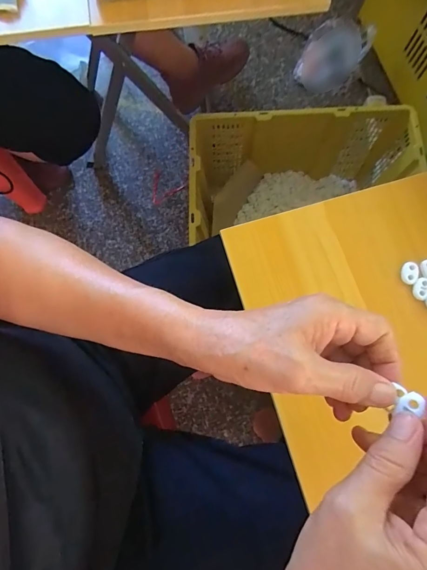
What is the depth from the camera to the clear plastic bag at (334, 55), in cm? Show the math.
Opposite edges: (354, 21), (307, 91)
True size across the line of sight ≈ 24.0 cm
Size in the image = √((354 - 307)² + (91 - 21)²) = 84 px
Focal length ≈ 340 px
Depth = focal length · true size / size in the image = 340 · 24.0 / 84 = 97.1 cm
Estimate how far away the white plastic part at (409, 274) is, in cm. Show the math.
Opposite edges: (409, 261), (409, 285)
True size across the line of sight ≈ 2.4 cm
Size in the image = 285 - 261 = 24 px
Depth = focal length · true size / size in the image = 340 · 2.4 / 24 = 34.0 cm
